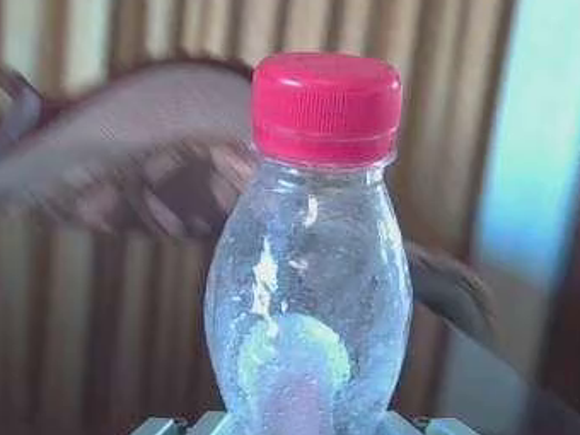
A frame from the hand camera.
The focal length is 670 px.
### how much further is the spot at (57, 46) than the spot at (232, 135) from the cam
1.4ft

### What's the distance to the spot at (125, 23) from the camera position?
7.6ft

### If you measured straight from the spot at (330, 31) to the spot at (125, 23) with a ruler, what would you get?
2.5ft

### The spot at (330, 31) — depth?
8.3ft

### Work out how far the spot at (400, 169) is from the camera's viewpoint.
8.6ft

### So how far is the spot at (440, 127) from the spot at (57, 46)?
4.9ft

